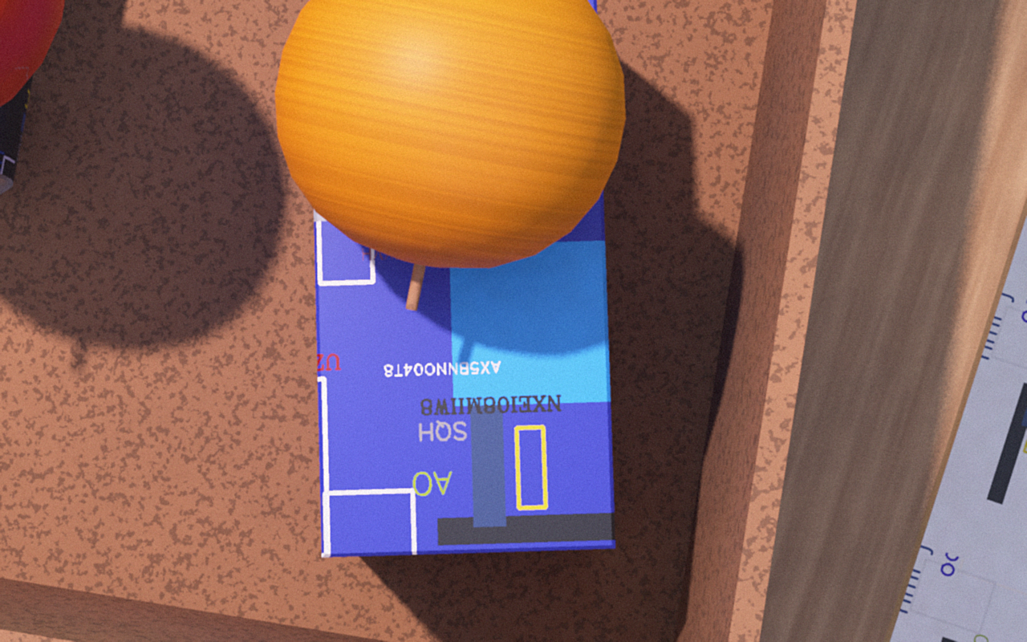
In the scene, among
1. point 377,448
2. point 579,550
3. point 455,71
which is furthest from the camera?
point 579,550

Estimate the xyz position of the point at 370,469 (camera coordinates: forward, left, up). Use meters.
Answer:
(0.450, 0.032, -0.033)

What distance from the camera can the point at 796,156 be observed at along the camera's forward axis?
429mm

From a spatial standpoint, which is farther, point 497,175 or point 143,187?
point 143,187

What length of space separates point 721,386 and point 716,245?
0.044 metres

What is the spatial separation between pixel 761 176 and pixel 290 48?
0.457 feet

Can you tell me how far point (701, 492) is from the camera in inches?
20.31

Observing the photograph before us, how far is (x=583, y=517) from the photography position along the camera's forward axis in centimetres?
44.9

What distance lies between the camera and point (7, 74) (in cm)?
42.4

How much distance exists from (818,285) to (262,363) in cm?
14.9

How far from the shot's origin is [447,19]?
0.386 m

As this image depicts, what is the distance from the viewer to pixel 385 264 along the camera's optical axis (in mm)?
454

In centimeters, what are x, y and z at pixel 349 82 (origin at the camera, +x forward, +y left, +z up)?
(38.9, 3.2, 4.6)

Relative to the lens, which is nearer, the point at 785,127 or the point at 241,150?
the point at 785,127

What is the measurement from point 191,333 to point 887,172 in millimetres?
190

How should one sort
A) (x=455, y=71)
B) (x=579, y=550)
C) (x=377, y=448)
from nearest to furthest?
(x=455, y=71) < (x=377, y=448) < (x=579, y=550)

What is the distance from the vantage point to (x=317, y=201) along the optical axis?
40.8 cm

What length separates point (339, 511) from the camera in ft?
1.474

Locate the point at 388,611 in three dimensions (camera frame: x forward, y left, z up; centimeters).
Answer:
(52.6, 3.3, -7.6)

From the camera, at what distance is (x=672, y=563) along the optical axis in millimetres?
527

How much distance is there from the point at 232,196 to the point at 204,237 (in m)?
0.013

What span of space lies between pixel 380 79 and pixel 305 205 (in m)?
0.152

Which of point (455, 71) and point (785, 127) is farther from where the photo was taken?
point (785, 127)
